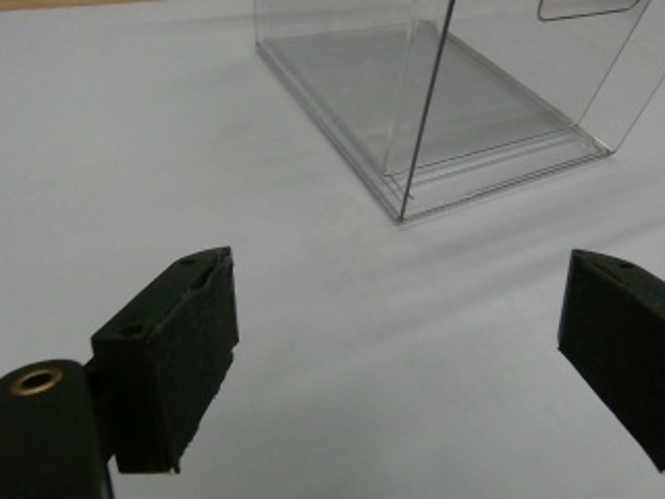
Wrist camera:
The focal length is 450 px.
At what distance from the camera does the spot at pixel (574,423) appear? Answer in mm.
150 millimeters.
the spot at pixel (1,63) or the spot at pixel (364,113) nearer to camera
The spot at pixel (364,113).
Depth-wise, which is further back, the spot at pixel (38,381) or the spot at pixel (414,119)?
The spot at pixel (414,119).
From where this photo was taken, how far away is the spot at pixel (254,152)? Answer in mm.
235 millimeters.
